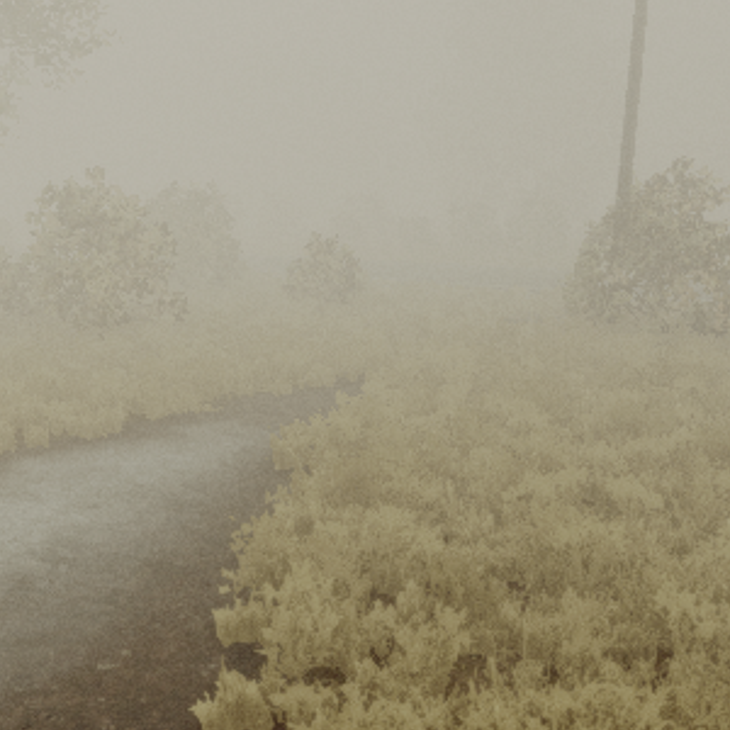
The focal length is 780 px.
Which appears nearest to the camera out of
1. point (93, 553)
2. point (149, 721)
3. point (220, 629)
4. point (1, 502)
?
point (149, 721)

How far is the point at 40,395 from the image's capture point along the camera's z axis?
10.6m

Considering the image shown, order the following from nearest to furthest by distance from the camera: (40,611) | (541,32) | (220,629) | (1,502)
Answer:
(220,629)
(40,611)
(1,502)
(541,32)

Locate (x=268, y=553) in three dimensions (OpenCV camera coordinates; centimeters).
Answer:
(-85, 162, 651)

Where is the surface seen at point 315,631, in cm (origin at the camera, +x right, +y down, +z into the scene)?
(-38, 192, 548)

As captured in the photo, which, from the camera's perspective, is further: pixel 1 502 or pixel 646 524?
pixel 1 502

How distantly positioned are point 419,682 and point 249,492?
4115mm

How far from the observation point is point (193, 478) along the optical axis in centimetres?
906

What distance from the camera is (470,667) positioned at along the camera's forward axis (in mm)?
5457

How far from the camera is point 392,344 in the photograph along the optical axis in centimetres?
1678

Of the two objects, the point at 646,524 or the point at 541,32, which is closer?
the point at 646,524

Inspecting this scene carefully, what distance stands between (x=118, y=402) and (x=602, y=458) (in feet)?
22.3

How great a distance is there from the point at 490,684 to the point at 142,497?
464 cm

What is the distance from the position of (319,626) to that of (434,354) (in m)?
8.94

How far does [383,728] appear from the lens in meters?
3.95

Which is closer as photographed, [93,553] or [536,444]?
[93,553]

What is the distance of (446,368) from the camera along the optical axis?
44.4ft

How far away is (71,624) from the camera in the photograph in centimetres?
577

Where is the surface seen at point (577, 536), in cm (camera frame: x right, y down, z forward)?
(162, 136, 627)
